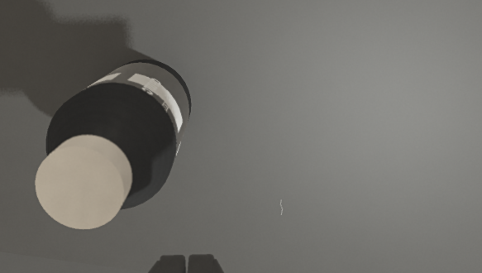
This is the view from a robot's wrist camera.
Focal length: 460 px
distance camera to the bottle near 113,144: 16 centimeters.
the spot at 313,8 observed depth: 26 centimeters.
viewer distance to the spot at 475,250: 31 centimeters.
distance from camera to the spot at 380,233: 30 centimeters.
